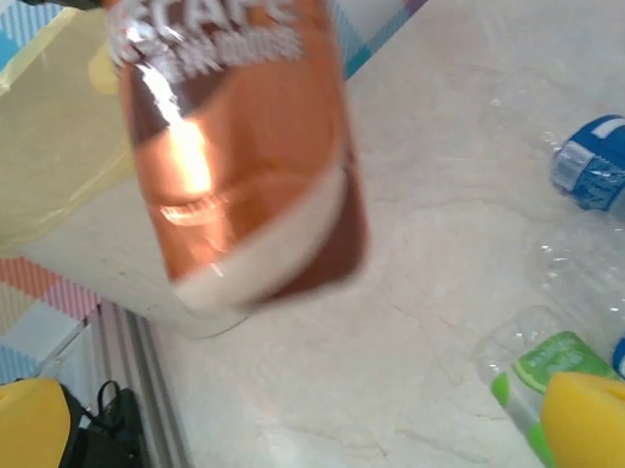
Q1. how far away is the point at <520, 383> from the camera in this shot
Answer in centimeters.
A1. Close to 25.5 centimeters.

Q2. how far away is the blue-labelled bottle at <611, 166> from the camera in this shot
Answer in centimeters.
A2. Close to 29.5 centimeters.

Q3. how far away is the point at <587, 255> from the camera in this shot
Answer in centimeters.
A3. Close to 32.9 centimeters.

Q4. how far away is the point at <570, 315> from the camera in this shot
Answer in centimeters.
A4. Close to 31.4 centimeters.

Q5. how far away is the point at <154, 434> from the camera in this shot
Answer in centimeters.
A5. Close to 47.6 centimeters.

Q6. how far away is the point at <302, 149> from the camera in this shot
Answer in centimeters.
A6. Close to 10.7 centimeters.

